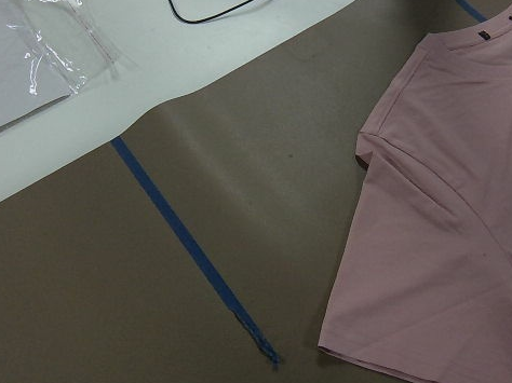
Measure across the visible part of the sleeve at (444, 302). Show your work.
Real size ≈ 15.3 cm
Edge pixels: (418, 382), (475, 212)
Size in pixels = √((475 − 418)² + (382 − 212)²) = 179 px
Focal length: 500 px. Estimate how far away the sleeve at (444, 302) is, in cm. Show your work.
Depth = focal length × real size ÷ size in pixels = 500 × 15.3 ÷ 179 = 42.7 cm
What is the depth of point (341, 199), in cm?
44.9
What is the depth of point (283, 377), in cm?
37.6
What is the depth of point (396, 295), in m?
0.406
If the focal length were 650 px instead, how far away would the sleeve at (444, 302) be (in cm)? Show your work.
Depth = focal length × real size ÷ size in pixels = 650 × 15.3 ÷ 179 = 55.6 cm
